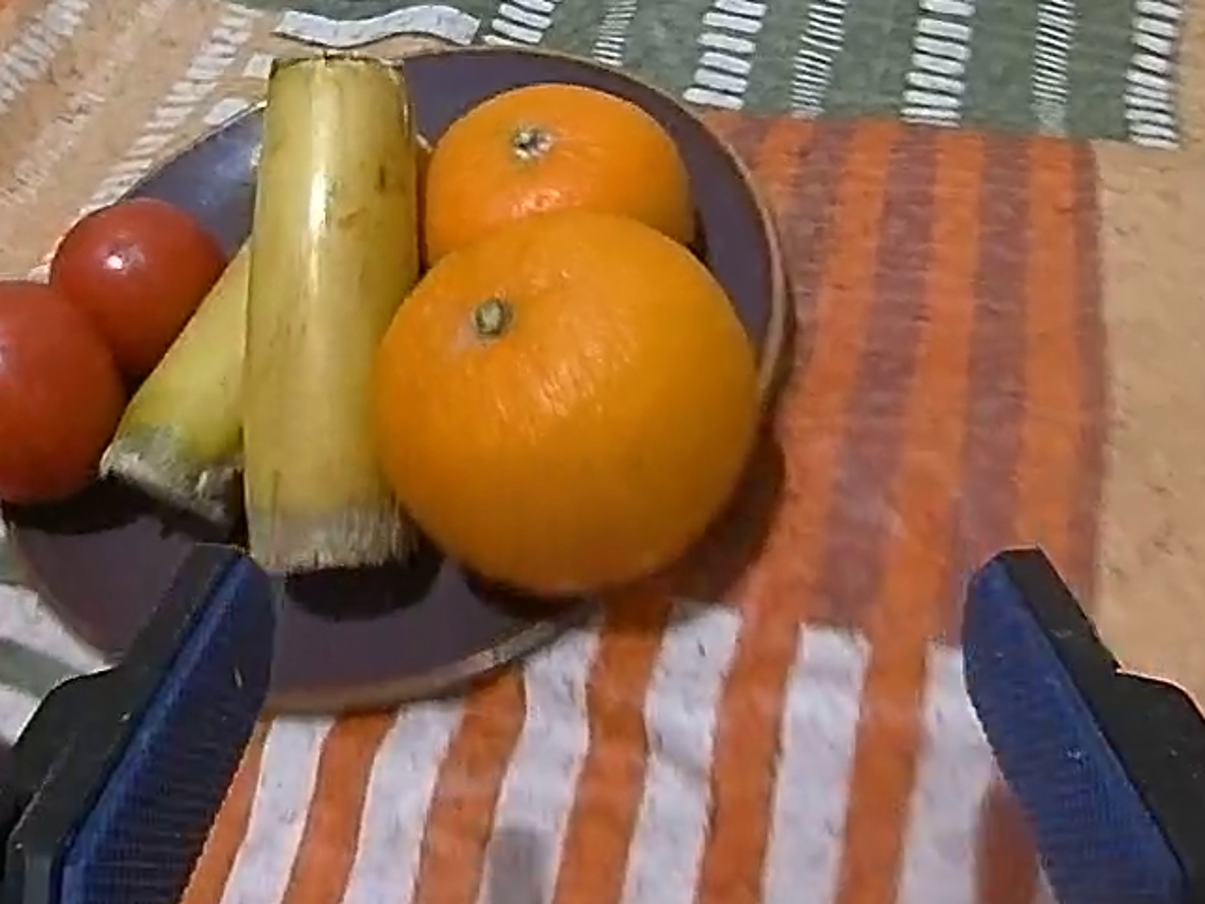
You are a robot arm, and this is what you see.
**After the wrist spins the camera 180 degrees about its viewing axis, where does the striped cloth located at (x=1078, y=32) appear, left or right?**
Left

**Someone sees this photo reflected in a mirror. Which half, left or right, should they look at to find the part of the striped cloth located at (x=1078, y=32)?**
Left

